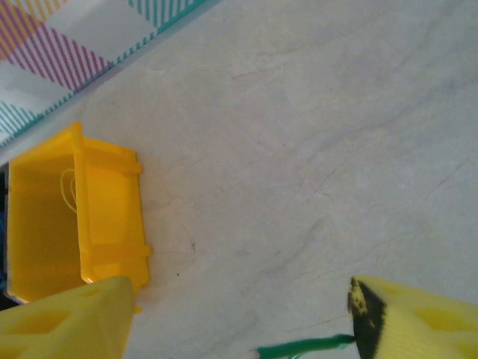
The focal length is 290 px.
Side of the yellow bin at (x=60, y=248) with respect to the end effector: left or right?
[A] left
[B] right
[A]
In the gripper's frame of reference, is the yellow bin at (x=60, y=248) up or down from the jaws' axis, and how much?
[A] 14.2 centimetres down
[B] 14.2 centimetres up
[A]
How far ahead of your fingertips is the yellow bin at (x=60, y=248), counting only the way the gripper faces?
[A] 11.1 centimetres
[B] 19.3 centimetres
[B]
